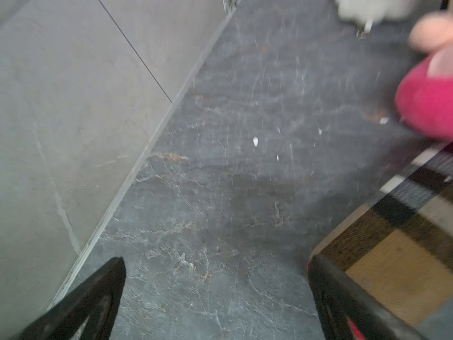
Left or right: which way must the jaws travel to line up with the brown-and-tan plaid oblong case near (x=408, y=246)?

right

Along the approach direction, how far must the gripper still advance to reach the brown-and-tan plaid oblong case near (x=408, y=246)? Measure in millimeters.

approximately 25 millimeters

